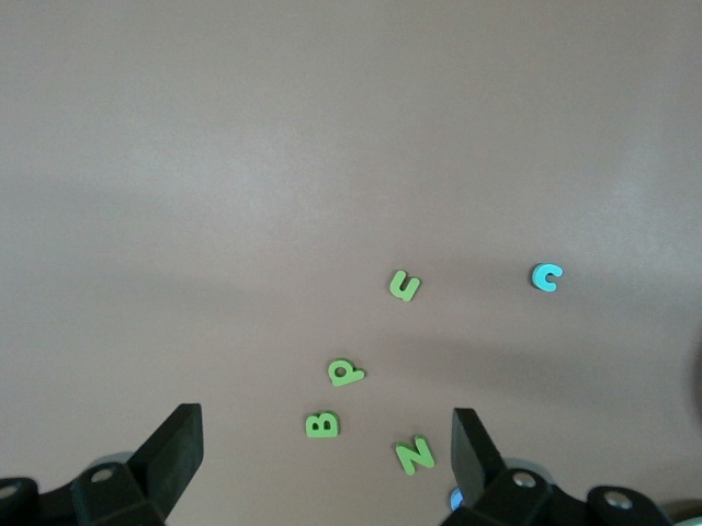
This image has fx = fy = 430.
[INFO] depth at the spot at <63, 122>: 42cm.
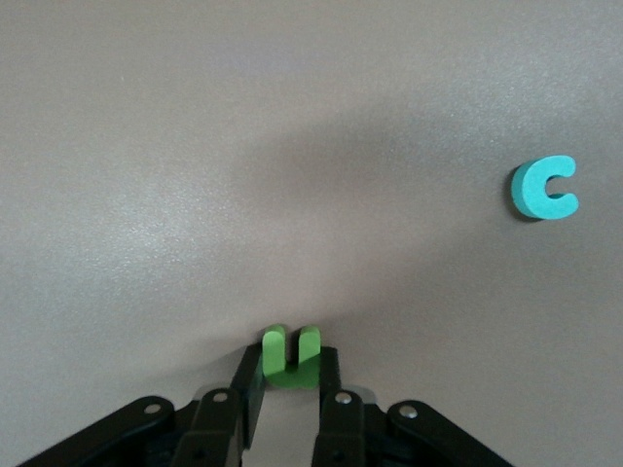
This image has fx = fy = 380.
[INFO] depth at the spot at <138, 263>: 15cm.
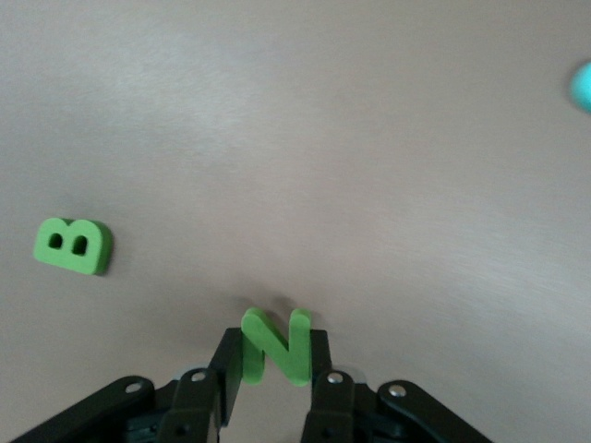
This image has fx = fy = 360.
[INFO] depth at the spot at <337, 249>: 17cm.
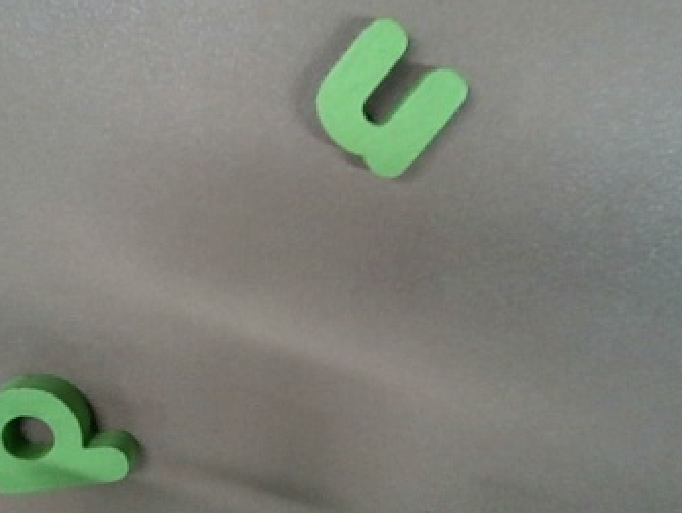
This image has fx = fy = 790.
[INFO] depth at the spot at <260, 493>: 18cm.
